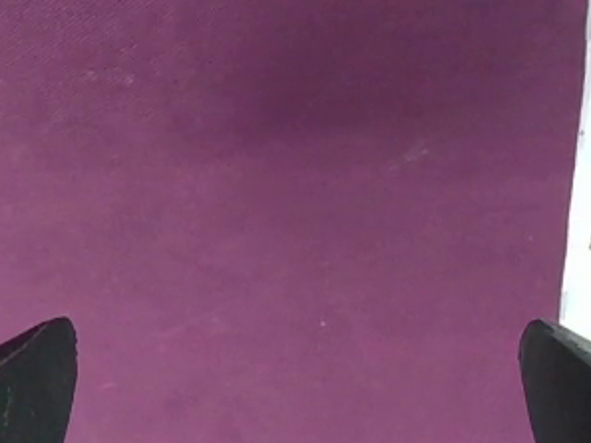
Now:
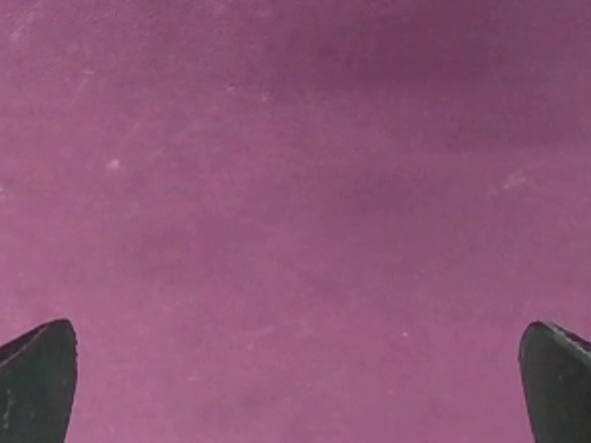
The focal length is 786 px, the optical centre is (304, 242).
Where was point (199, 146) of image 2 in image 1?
[69, 138]
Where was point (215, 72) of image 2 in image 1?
[73, 55]
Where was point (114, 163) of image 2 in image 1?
out of view
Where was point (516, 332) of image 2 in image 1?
[440, 314]
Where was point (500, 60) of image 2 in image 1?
[384, 19]
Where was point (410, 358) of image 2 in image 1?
[332, 348]
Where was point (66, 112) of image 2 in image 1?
out of view
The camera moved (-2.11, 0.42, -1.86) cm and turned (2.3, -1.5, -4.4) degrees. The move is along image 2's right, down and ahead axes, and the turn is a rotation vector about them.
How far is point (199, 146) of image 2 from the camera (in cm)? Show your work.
Match in image 1: (69, 138)
Lens distortion: small
Without the rotation = (69, 138) rotated by (-2.3, 1.5, 4.4) degrees = (100, 154)
Parallax in x = 100 − 199 = -99 px
Pixels from centre = 100 − 304 = -204 px
Depth = (focal length × move right − pixels from centre × move ahead) / parallax = (786 × (-2.11) − (-204) × (-1.86)) / (-99) = (-1658.46 − 379.44) / (-99) = -2037.9 / (-99) = 20.6 cm
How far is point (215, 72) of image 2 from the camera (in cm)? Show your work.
Match in image 1: (73, 55)
Lens distortion: small
Without the rotation = (73, 55) rotated by (-2.3, 1.5, 4.4) degrees = (111, 73)
Parallax in x = 111 − 215 = -104 px
Pixels from centre = 111 − 304 = -193 px
Depth = (focal length × move right − pixels from centre × move ahead) / parallax = (786 × (-2.11) − (-193) × (-1.86)) / (-104) = (-1658.46 − 358.98) / (-104) = -2017.44 / (-104) = 19.4 cm
